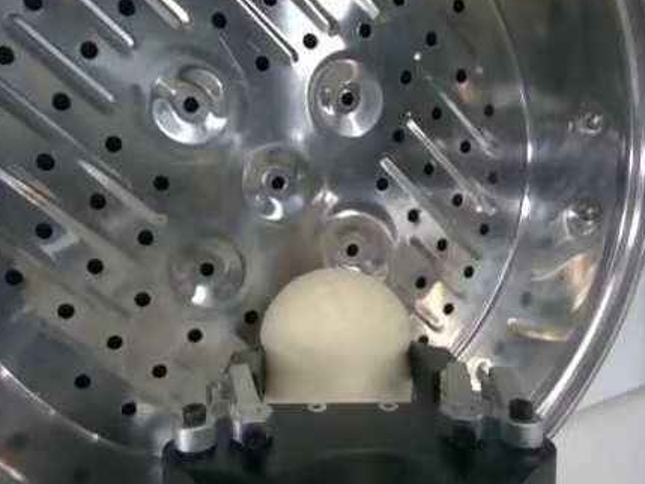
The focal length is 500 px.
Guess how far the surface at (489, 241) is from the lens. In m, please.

Somewhere near 0.273 metres.

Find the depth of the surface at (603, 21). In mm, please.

Depth: 201 millimetres.

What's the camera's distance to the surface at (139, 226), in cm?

Roughly 21.3 centimetres from the viewpoint.

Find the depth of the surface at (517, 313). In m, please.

Estimated at 0.260 metres.

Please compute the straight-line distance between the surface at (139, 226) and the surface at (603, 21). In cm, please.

Close to 21.1 centimetres.

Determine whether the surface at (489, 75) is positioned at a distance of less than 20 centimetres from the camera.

no

